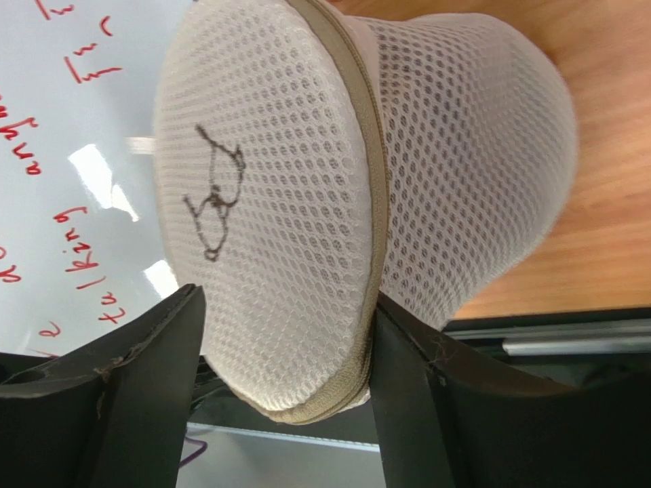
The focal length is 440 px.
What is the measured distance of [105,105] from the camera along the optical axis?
1.001 ft

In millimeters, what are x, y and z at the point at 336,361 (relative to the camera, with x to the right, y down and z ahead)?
(3, 34, 127)

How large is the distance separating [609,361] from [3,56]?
466 millimetres

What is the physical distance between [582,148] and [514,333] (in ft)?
0.48

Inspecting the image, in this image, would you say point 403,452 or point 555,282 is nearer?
point 403,452

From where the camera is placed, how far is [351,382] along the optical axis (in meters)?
0.13

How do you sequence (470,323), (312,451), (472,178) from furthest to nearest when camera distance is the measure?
(312,451)
(470,323)
(472,178)

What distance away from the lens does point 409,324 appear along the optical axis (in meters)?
0.10

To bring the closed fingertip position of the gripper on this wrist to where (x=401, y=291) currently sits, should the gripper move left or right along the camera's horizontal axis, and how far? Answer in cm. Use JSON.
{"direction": "right", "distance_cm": 4.2}

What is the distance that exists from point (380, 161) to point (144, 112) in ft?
0.85

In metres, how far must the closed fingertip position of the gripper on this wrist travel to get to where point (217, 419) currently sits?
0.54

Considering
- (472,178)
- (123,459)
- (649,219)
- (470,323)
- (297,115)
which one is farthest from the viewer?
(470,323)

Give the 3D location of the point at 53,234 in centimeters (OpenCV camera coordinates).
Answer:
(-21.9, -0.7, 32.9)

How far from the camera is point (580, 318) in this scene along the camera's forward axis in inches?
12.43

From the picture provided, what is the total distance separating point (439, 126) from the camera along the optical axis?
0.17 m

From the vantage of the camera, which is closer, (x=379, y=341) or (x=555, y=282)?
(x=379, y=341)

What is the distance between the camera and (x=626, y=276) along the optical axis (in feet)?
0.94

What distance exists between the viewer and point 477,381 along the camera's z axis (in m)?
0.07

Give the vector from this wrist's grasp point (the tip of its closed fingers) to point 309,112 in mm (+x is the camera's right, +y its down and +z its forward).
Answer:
(12, -52, -31)

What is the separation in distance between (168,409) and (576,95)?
0.26m

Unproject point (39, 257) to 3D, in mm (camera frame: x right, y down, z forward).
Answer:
(-233, 11, 333)

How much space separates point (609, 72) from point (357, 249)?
0.21 metres

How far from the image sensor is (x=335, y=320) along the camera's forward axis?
0.411 ft

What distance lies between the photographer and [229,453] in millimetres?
639

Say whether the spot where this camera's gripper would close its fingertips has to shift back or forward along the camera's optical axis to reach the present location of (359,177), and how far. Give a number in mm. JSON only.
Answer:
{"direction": "back", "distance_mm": 37}

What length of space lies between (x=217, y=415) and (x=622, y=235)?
0.52 meters
